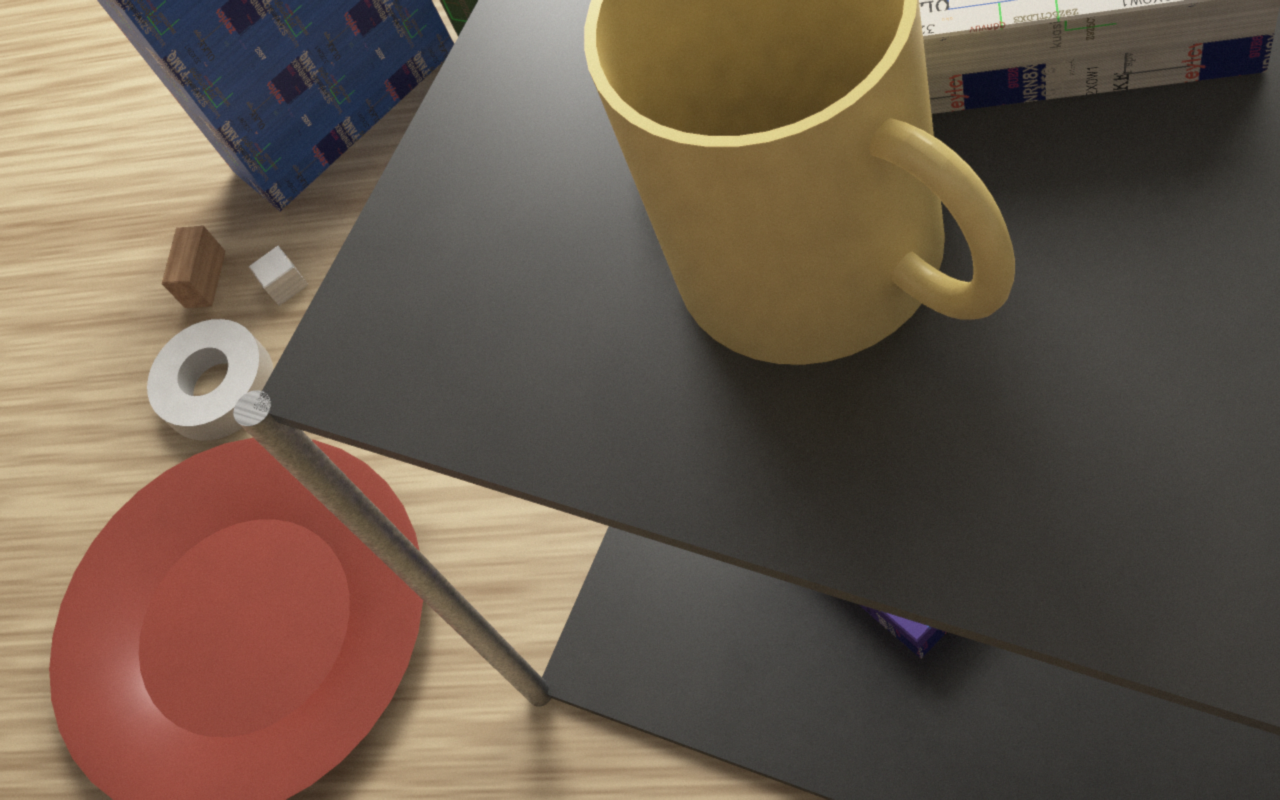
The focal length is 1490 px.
1. what depth is the mug located at x=805, y=193 at
(in mm) No need to be exact. Leave out the unit.
359
2. Find the distance between the spot at pixel x=925, y=702 and the camera. (in mm) No need to be exact. Leave out the unit.
682
3. Quick check: how far is the mug located at x=805, y=193 from the plate located at x=229, y=633? (in mm) No need to be exact. Leave out the unit.
531
4. Could you figure out which of the block located at x=193, y=267 and the spot at pixel x=760, y=345 is farther away?
block located at x=193, y=267
5. Tell me the distance between the camera and the spot at pixel x=392, y=25. (in mm) No need to be exact. Leave out the unit.
903
